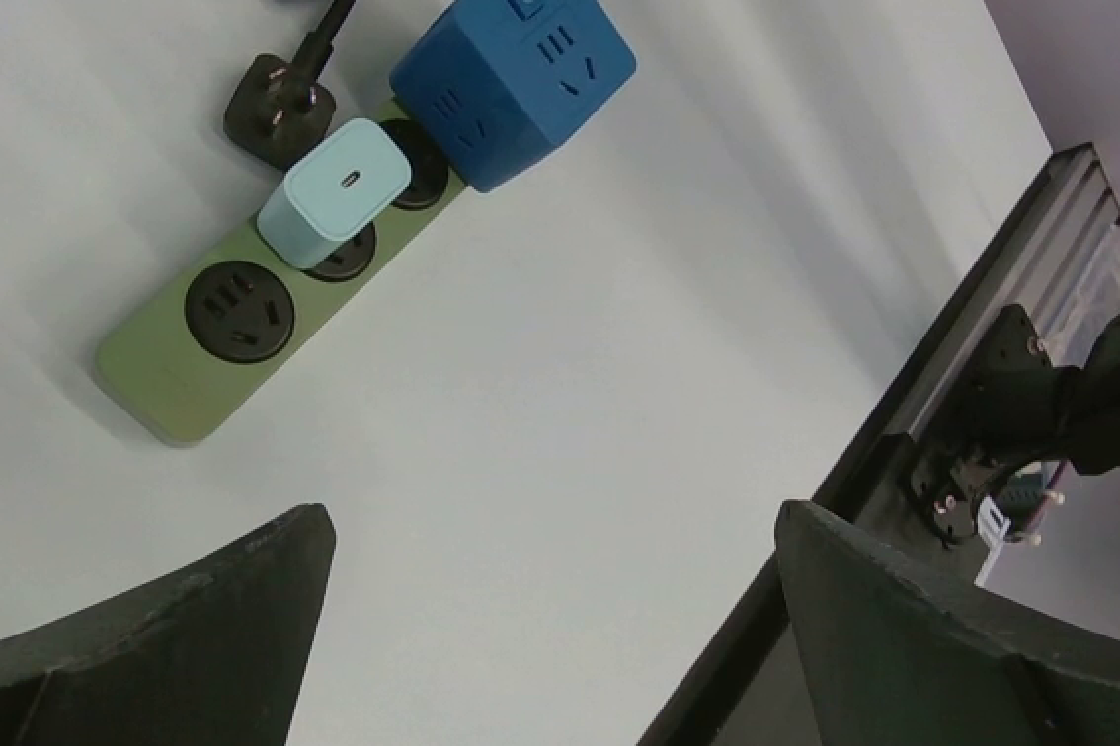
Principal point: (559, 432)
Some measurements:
In the camera's frame, with x right, y down, z forward, what is the (x, y, z) position of the light blue charger in m?
=> (-0.073, -0.079, 0.251)
In the camera's frame, with x right, y down, z forward, what is the (x, y, z) position of the blue cube plug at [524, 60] in m?
=> (-0.013, -0.131, 0.271)
What is the camera-relative position of the green power strip, in m, with the axes x right, y down, z forward?
=> (-0.132, -0.016, 0.261)
